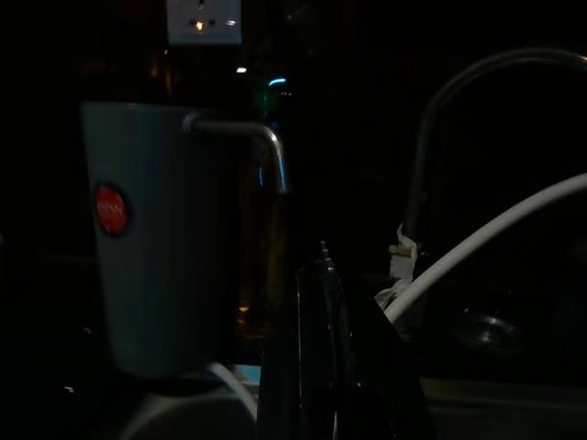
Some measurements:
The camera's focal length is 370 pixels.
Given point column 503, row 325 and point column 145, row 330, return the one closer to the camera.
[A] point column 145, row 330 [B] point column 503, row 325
A
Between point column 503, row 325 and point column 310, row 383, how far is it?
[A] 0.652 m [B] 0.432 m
B
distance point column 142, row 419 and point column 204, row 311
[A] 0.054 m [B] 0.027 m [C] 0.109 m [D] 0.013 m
C
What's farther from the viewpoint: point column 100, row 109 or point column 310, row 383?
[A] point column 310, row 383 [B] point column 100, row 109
B
